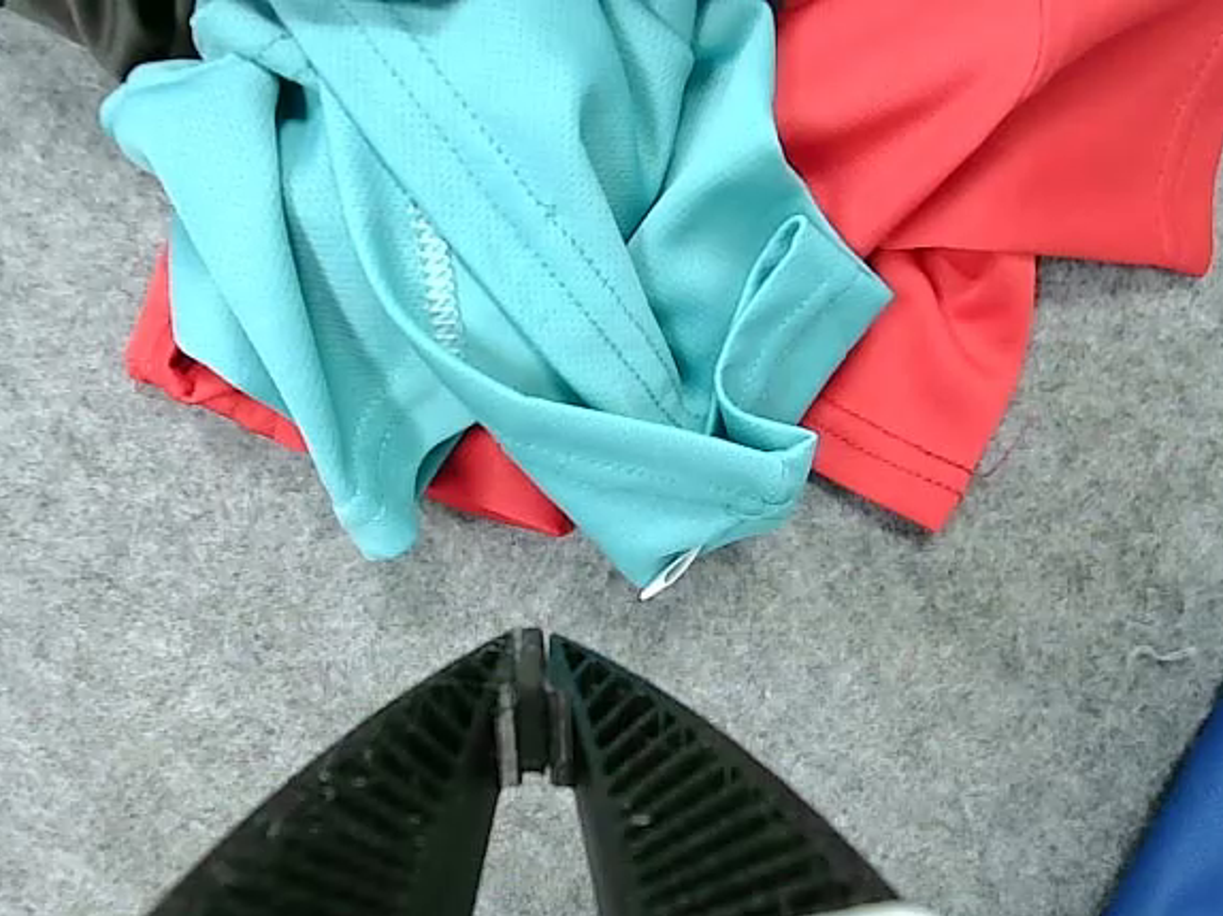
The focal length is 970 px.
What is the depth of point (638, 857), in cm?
9.1
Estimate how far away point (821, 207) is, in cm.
21.5
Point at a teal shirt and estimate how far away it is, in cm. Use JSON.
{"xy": [525, 218], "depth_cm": 17.8}
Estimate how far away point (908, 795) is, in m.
0.26
